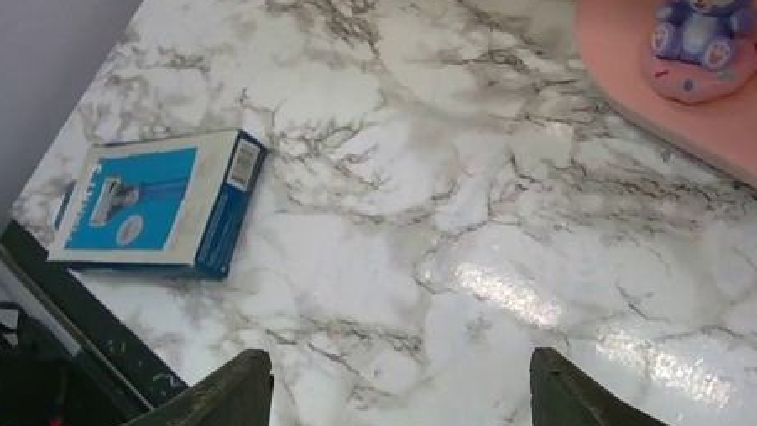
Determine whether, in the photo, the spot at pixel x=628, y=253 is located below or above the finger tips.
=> The spot at pixel x=628, y=253 appears above the finger tips in the photo.
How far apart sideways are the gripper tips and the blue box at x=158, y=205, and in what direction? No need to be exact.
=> 20 centimeters left or so.
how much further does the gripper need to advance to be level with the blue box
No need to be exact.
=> About 30 centimeters along the axis.
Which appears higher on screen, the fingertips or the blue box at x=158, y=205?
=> In the 2D image, the blue box at x=158, y=205 appears higher than the fingertips.
